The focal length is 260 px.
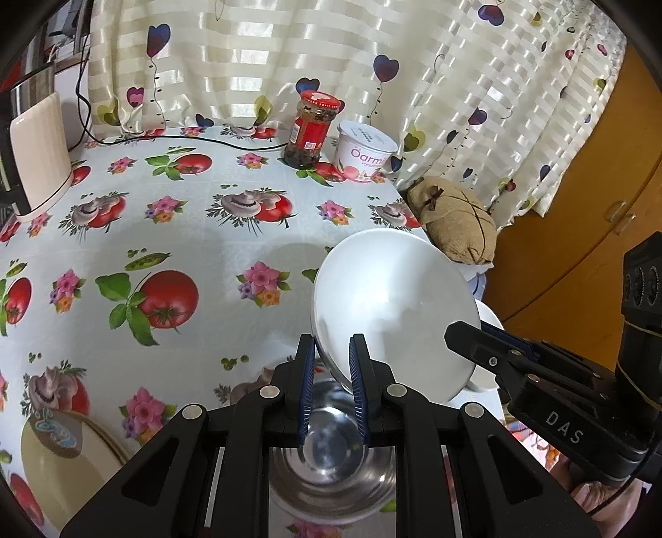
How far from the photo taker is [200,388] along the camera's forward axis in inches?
7.20

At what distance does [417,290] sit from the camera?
0.175 meters

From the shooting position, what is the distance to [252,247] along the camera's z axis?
0.285 m

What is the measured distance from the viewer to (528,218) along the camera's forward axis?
2.325 ft

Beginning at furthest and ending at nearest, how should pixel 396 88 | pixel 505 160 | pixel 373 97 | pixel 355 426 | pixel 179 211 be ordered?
pixel 505 160
pixel 373 97
pixel 396 88
pixel 179 211
pixel 355 426

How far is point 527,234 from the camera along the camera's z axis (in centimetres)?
72.1

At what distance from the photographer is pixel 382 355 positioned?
162mm

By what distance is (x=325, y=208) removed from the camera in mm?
370

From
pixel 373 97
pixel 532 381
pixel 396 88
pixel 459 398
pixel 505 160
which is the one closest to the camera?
pixel 532 381

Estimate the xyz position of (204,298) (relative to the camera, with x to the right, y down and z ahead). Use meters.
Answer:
(-0.124, 0.020, 0.231)

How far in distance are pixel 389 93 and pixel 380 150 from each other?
0.574ft

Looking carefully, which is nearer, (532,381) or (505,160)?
(532,381)

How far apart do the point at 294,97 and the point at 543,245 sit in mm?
906

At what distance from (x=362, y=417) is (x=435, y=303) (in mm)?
119

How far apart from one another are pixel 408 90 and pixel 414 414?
527 mm

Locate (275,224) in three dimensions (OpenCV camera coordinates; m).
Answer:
(-0.069, -0.069, 0.319)

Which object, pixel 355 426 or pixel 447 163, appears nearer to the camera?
pixel 355 426

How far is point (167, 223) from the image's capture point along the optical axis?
264 millimetres

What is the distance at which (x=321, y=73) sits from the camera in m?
0.362

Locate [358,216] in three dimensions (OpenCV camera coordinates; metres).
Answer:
(0.046, -0.095, 0.384)

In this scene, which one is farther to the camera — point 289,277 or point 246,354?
point 289,277

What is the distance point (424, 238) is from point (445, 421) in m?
0.367

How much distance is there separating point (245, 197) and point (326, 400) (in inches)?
11.01
